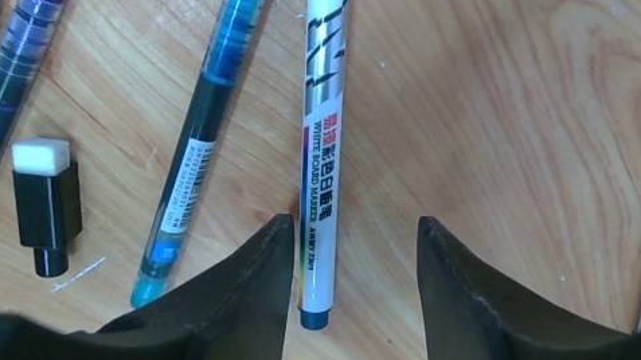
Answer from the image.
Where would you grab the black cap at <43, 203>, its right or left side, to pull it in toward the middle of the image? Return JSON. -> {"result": "right"}
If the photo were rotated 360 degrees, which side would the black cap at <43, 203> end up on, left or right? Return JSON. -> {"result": "left"}
